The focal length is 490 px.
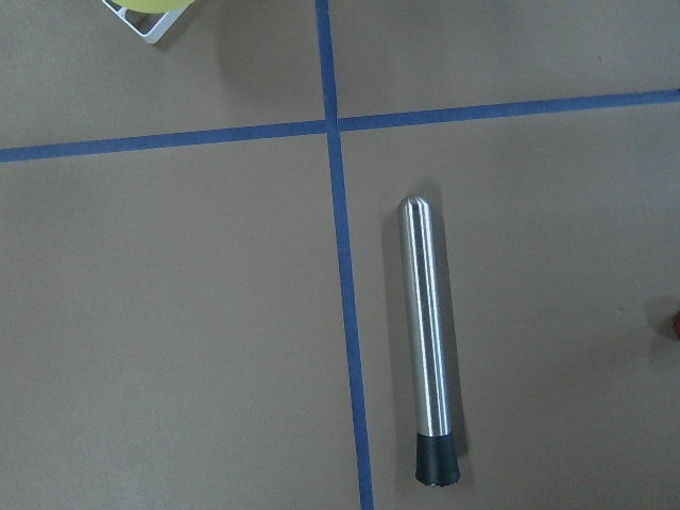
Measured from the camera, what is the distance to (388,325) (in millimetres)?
375

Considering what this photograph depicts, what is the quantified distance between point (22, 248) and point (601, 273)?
43.9cm

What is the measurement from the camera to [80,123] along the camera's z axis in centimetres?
37.0

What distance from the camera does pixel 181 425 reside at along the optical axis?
0.376 meters

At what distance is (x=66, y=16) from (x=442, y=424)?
410 mm

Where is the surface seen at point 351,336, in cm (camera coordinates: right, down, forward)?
(0.8, 5.9, 37.5)

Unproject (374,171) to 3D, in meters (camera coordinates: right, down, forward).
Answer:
(0.026, -0.065, 0.373)

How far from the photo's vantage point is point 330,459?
37.7 cm

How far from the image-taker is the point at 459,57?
0.371 meters

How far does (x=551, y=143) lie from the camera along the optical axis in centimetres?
37.3

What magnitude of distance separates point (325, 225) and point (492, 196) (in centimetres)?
12.8

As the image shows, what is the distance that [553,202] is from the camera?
1.228 feet

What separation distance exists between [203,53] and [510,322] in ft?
1.009

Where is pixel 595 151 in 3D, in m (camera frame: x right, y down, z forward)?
(0.193, -0.081, 0.374)

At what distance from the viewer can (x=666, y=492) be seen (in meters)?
0.379

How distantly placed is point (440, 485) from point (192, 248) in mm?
250

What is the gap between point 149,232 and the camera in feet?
1.221

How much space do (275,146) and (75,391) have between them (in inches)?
9.45
